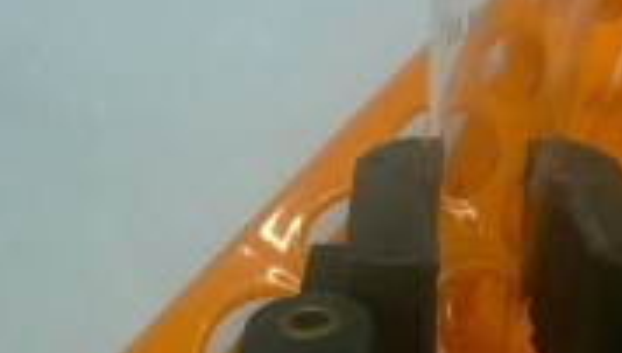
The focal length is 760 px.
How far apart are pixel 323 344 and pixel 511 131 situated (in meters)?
0.03

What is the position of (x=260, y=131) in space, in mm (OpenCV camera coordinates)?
(-12, -11, 197)

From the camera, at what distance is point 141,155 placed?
199 millimetres

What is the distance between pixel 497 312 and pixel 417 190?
18 mm

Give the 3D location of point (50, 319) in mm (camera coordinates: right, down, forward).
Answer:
(-57, 32, 178)

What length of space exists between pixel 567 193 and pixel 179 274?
114 mm

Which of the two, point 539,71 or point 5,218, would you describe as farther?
point 5,218

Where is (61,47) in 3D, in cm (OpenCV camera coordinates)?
(-6.8, -3.6, 22.5)

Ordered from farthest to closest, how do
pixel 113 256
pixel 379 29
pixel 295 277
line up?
pixel 379 29
pixel 113 256
pixel 295 277

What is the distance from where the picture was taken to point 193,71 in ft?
0.70

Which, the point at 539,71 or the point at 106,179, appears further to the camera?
the point at 106,179

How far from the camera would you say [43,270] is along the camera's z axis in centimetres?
18.5

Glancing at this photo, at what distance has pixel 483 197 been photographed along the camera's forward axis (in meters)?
0.08

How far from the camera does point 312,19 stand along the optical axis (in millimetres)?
216

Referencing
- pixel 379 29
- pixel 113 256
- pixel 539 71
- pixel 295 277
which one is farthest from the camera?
pixel 379 29

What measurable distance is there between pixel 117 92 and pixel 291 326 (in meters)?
0.15

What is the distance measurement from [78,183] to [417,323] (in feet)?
0.46

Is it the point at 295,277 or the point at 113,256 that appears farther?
the point at 113,256

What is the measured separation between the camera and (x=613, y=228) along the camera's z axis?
0.248 ft

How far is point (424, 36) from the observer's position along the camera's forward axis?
0.677 ft

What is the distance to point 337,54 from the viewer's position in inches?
8.17

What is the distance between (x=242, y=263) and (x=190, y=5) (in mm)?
125

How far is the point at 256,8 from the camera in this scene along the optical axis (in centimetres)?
22.2
